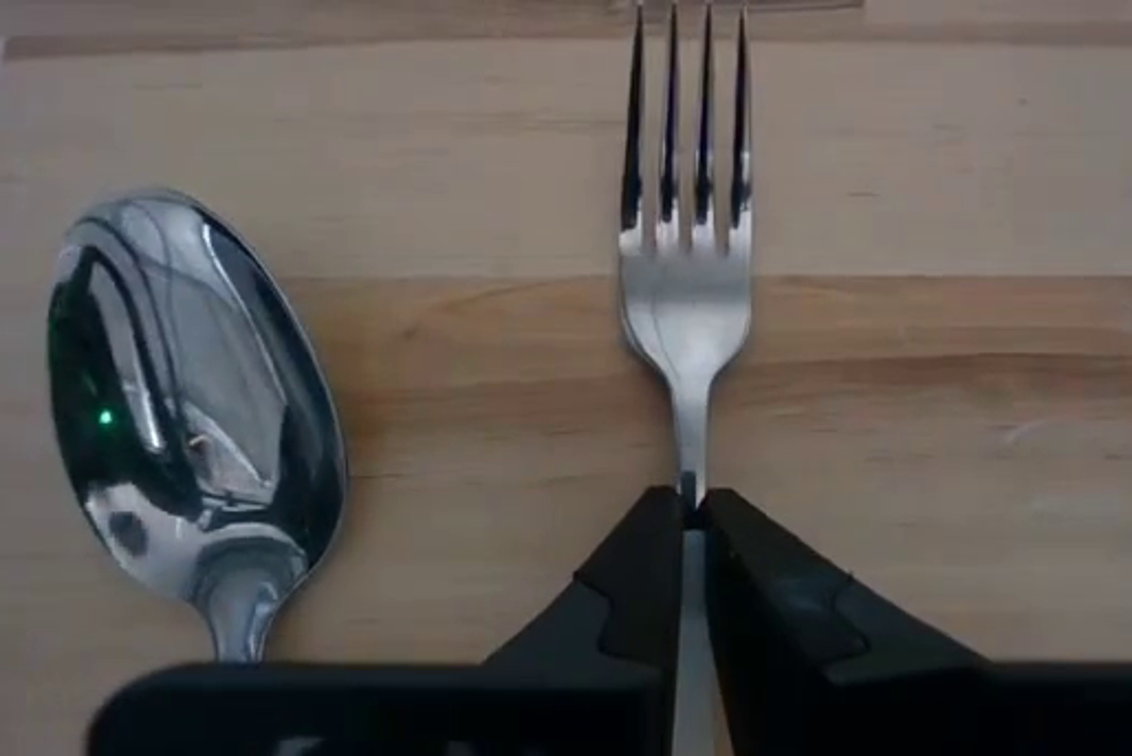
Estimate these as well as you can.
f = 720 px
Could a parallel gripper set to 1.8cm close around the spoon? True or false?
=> False.
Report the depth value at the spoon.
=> 10cm.
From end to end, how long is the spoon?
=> 6cm.
